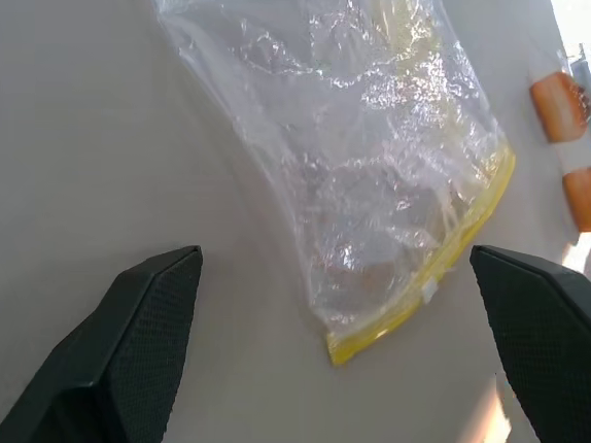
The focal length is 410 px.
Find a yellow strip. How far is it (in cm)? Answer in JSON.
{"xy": [343, 348], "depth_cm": 12.7}
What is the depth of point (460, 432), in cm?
17.0
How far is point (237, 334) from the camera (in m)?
0.103
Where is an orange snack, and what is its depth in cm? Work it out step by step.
Position in the image: (562, 105)
Edges: (551, 75), (576, 138)
Apparent size = sqrt((576 - 551)^2 + (138 - 75)^2) = 68 px
Actual size: about 7.2 cm
Distance from the camera = focal length * actual size / apparent size = 410 * 7.2 / 68 = 43.4 cm
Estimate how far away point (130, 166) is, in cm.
9.5
